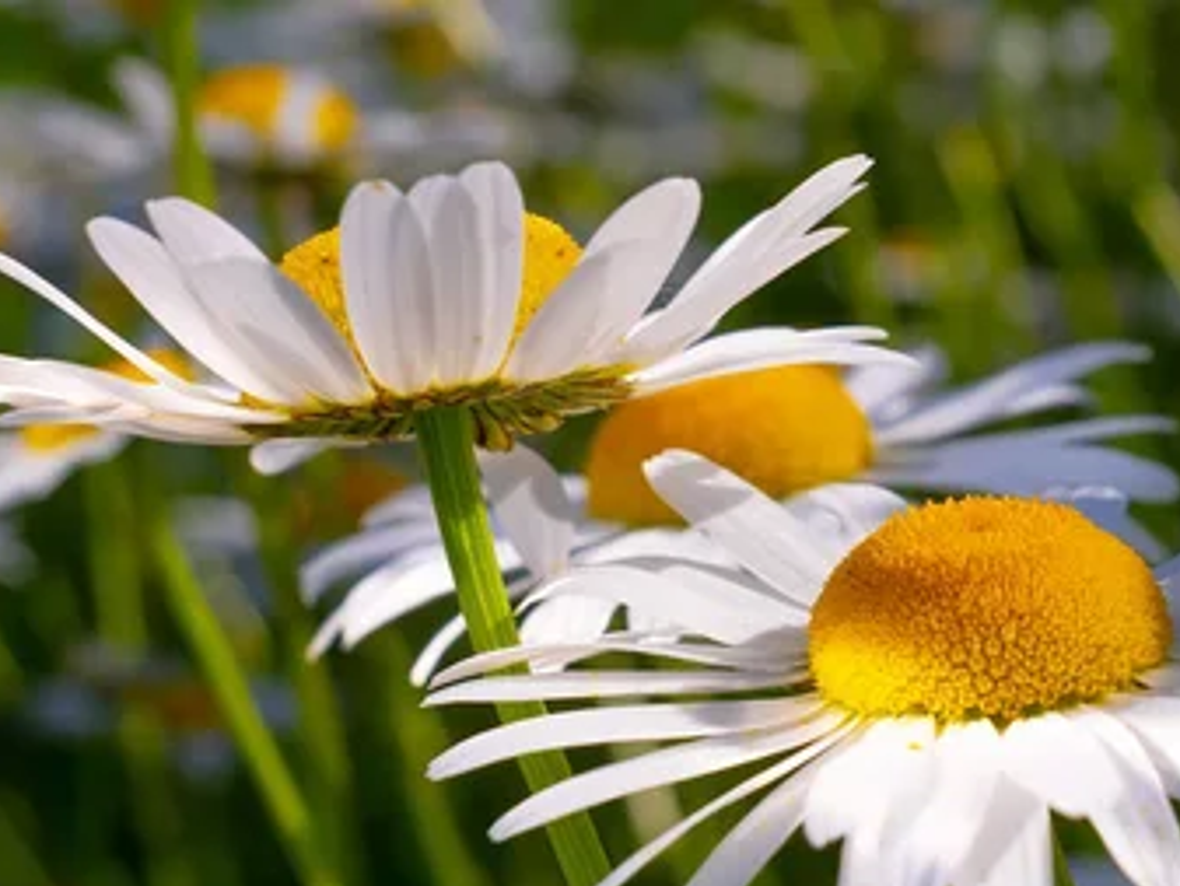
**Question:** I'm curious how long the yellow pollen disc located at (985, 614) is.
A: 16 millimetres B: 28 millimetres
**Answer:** A

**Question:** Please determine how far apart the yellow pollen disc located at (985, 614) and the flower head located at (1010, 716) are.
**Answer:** 5 millimetres

